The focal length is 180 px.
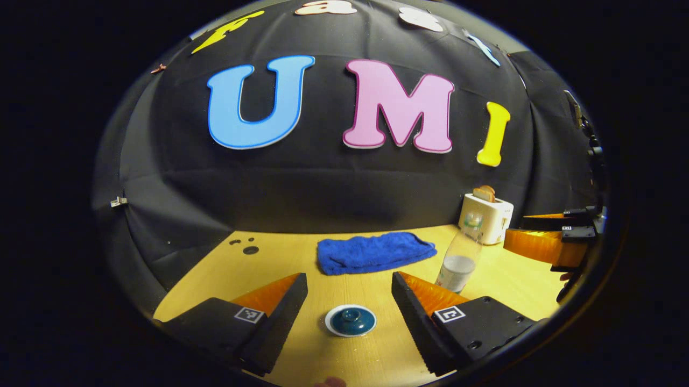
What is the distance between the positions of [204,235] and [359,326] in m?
0.718

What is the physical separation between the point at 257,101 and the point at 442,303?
544 millimetres

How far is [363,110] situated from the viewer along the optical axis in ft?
1.355

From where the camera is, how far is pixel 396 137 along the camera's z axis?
456mm

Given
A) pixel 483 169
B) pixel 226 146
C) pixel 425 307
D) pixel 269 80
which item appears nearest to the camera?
pixel 425 307

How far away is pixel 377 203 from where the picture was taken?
55.8cm

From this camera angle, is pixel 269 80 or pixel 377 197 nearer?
pixel 269 80

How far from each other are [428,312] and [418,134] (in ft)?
1.670

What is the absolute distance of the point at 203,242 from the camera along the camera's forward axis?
0.541 m

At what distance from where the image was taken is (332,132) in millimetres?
432

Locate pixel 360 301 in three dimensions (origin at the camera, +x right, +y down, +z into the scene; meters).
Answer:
(0.026, 0.246, 0.299)

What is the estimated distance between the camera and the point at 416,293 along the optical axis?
3.92 inches

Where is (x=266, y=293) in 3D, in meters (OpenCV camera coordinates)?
(-0.060, 0.081, 0.099)

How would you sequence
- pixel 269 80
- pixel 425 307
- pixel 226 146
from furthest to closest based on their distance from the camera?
pixel 226 146 → pixel 269 80 → pixel 425 307

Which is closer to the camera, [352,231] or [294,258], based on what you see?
[294,258]

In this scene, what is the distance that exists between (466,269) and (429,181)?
39.4 cm

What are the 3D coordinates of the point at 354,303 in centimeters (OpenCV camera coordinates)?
(1.3, 24.8, 29.3)

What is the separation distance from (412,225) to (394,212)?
110 mm

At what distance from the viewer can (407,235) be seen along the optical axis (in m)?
0.557

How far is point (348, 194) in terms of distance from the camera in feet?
1.738

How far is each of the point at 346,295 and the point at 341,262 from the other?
111 mm

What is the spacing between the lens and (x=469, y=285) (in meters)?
0.294
